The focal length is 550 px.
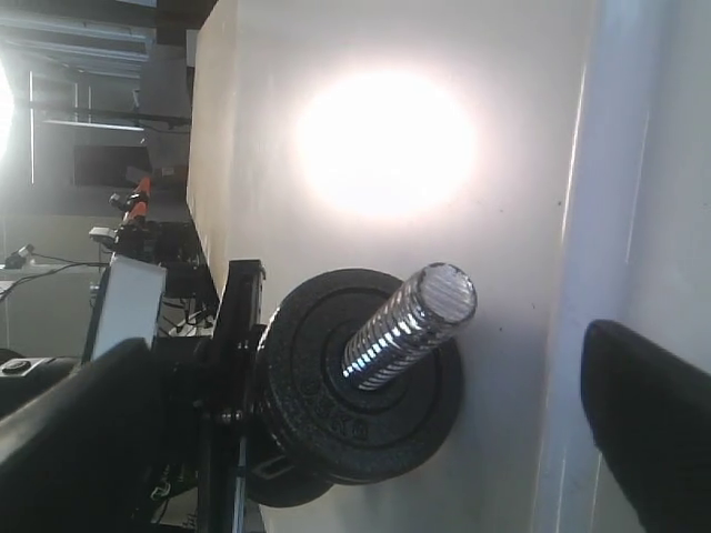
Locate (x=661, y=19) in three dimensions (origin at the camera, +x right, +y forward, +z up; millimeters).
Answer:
(82, 148, 60)

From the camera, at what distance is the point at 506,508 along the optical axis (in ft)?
0.254

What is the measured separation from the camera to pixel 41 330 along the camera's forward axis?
2.457 metres

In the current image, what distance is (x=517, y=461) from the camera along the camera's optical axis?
0.078 metres

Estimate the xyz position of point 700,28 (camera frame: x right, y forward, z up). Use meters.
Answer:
(0.086, 0.137, 0.053)

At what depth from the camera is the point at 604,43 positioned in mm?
163

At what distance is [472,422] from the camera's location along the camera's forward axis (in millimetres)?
94

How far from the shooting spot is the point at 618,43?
0.523 feet

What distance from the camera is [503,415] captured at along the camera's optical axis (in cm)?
9.1

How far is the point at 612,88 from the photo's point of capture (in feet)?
0.525

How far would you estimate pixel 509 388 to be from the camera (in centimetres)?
18.4
